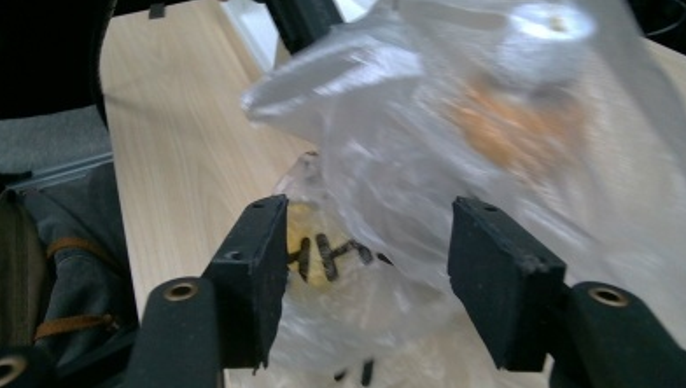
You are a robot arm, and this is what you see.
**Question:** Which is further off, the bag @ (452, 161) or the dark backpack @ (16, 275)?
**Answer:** dark backpack

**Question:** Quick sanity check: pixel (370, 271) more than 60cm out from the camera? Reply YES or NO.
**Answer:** NO

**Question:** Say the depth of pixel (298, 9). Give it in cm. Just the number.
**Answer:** 15.9

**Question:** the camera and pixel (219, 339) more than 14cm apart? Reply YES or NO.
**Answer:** NO

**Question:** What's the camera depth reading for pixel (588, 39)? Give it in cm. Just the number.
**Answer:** 13.7

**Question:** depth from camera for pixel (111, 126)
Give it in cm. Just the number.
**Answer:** 37.3

